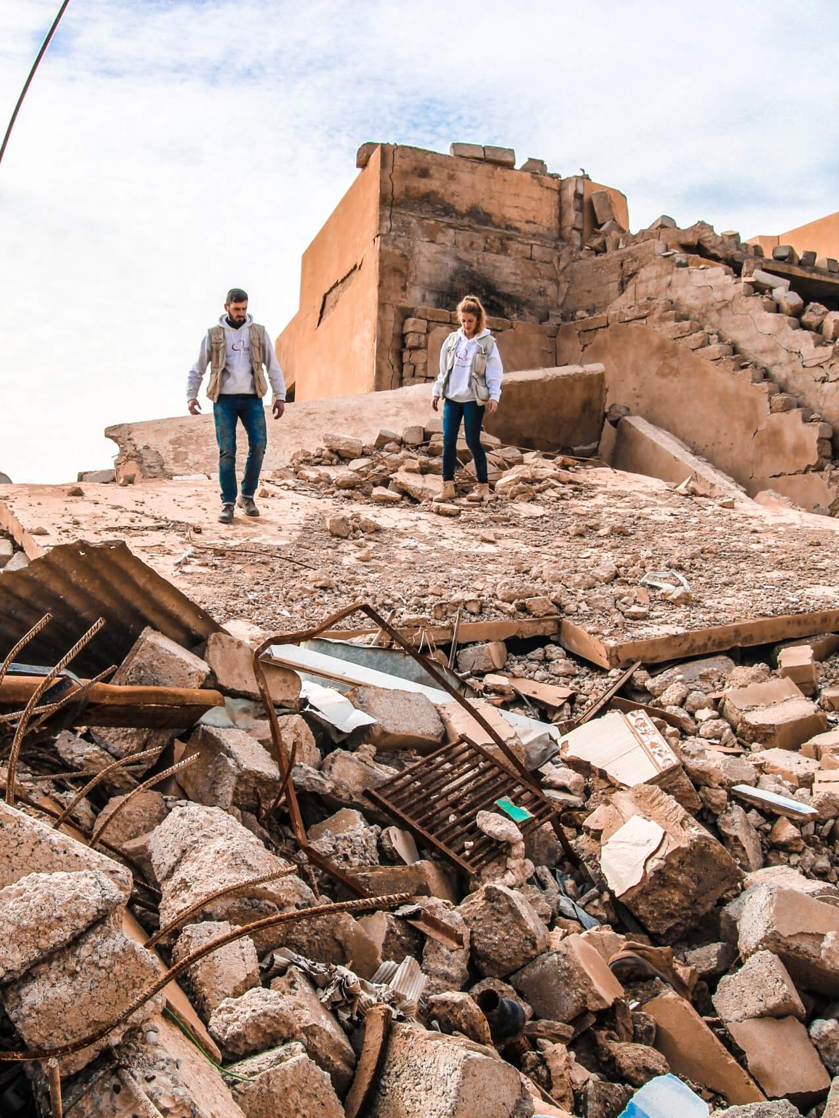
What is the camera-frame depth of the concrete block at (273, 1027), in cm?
188.5
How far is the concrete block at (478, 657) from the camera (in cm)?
514.1
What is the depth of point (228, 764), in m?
2.77
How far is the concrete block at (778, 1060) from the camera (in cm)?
267.4
